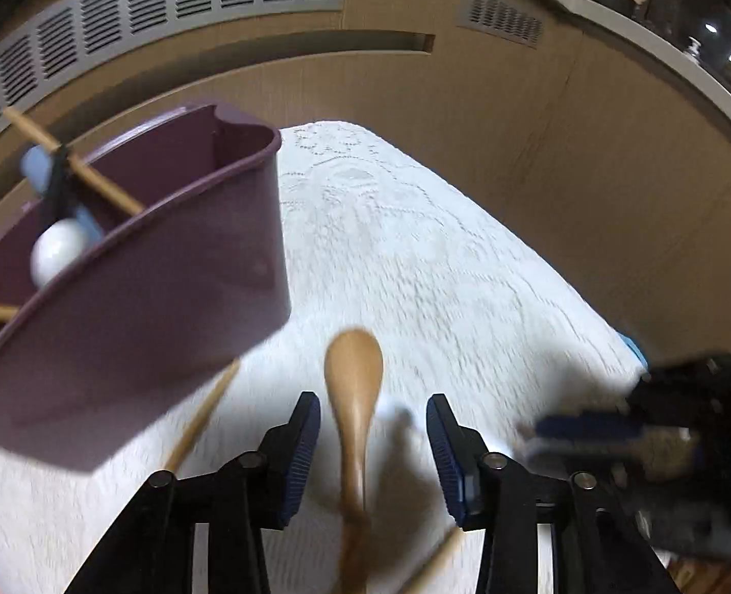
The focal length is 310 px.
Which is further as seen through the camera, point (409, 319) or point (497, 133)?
point (497, 133)

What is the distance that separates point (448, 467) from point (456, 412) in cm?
8.6

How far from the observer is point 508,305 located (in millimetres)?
206

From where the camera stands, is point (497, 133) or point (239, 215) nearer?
point (239, 215)

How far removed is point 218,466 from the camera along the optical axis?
13.0 cm

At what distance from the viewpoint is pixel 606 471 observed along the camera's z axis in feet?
0.32

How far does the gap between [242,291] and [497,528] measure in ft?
0.41

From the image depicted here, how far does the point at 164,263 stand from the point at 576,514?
13.5cm

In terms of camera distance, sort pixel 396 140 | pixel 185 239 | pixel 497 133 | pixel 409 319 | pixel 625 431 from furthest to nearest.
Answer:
pixel 497 133, pixel 396 140, pixel 409 319, pixel 625 431, pixel 185 239

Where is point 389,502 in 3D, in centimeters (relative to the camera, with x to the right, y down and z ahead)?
(1.2, 10.1, 13.1)

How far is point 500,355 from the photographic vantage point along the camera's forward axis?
183mm

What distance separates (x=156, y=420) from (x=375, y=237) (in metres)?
0.19

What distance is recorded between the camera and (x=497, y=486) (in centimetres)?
6.3

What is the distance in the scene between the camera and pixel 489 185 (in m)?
0.73

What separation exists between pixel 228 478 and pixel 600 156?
0.82 m

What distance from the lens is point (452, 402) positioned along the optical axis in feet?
0.54

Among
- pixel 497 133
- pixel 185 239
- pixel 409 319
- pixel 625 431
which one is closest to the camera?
pixel 185 239

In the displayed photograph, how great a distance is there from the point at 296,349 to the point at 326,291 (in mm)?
43

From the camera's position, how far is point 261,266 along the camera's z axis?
127 millimetres

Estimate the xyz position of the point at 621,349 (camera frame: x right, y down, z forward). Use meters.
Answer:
(0.214, 0.040, 0.195)

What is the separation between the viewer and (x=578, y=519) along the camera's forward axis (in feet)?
0.15

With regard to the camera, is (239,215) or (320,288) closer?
(239,215)

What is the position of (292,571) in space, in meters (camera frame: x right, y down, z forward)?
(-0.036, 0.130, 0.104)
